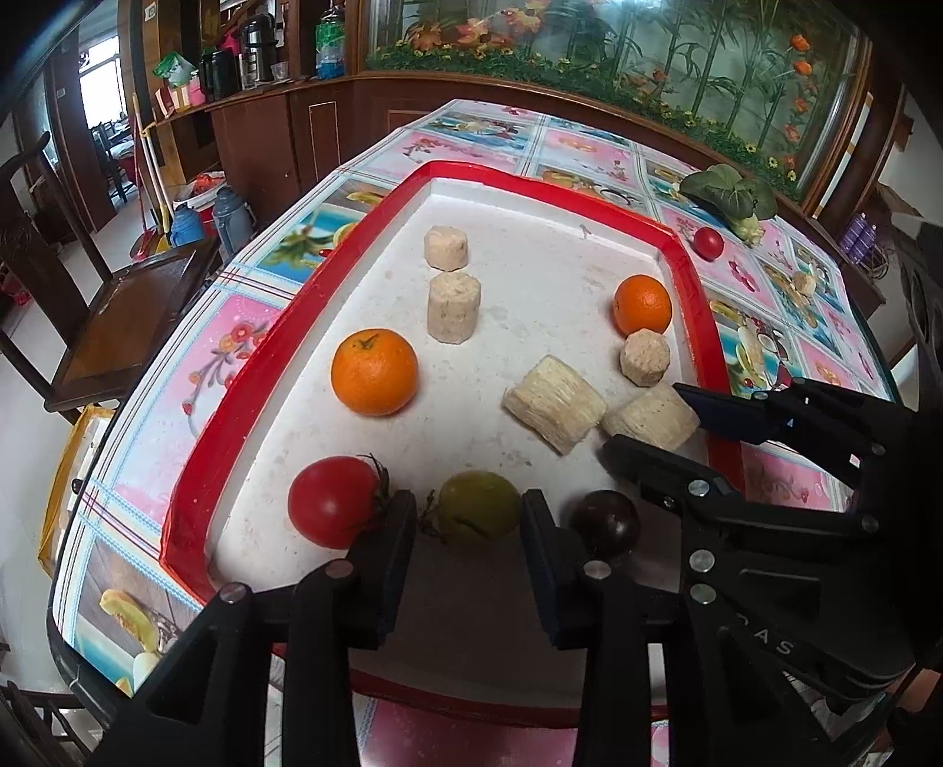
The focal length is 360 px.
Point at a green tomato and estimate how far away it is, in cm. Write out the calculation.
Pixel: (479, 507)
Endpoints: (472, 470), (472, 543)
Size in the image = 543 - 470 = 73 px
Physical size: about 2.3 cm
Distance from the camera = focal length * physical size / size in the image = 360 * 2.3 / 73 = 11.3 cm
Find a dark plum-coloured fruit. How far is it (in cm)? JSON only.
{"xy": [607, 524], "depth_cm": 10.7}
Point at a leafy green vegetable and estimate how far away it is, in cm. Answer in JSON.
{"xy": [728, 191], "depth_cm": 29.9}
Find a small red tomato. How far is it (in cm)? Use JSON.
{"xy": [708, 241], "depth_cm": 24.7}
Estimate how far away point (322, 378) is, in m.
0.151
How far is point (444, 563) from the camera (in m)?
0.117
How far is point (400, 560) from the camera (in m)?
0.081
